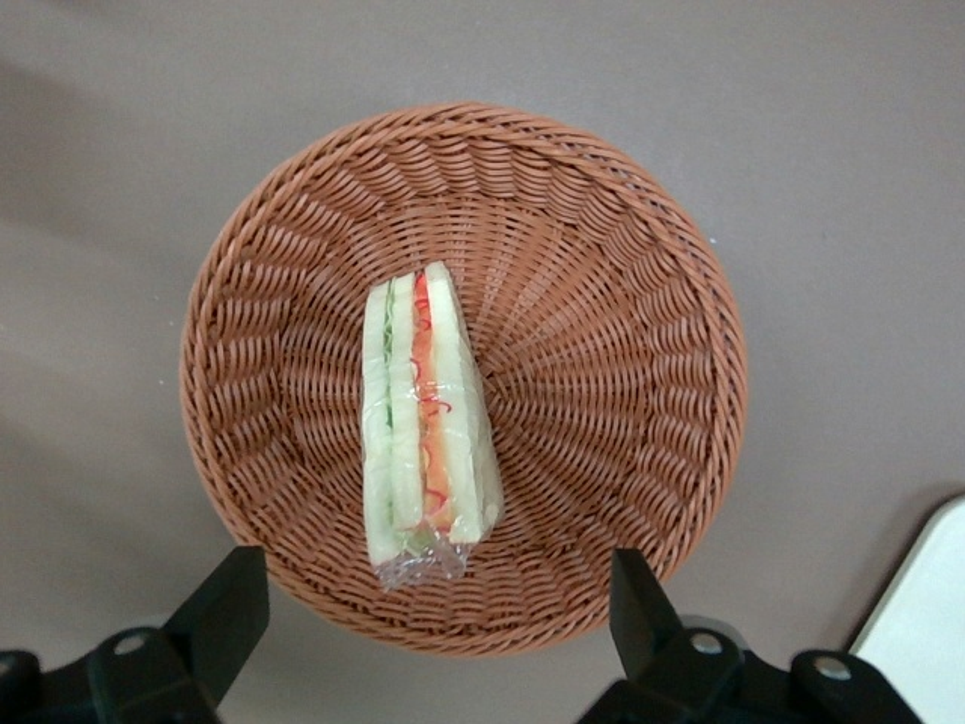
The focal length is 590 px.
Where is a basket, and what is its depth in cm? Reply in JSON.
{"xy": [634, 317], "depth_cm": 33.1}
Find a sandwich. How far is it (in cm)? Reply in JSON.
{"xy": [427, 423], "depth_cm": 25.8}
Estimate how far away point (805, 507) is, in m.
0.360
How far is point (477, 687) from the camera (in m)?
0.399
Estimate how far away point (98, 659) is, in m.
0.100
